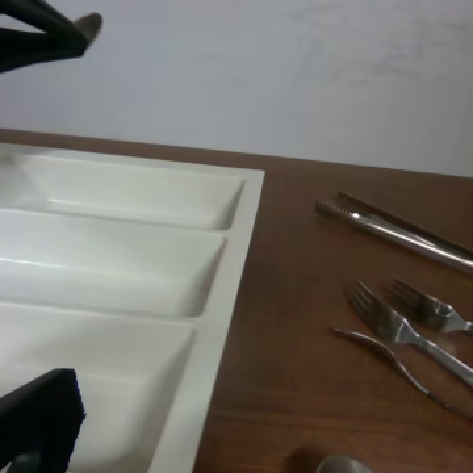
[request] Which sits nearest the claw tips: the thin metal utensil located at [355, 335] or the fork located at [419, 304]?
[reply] The answer is the thin metal utensil.
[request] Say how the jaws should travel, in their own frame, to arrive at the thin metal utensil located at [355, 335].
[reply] Shift 56 mm right, 134 mm down and 193 mm forward.
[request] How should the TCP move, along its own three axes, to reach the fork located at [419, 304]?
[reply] In gripper coordinates, the offset from the fingertips to the fork located at [419, 304] is 114 mm right, 128 mm down and 227 mm forward.
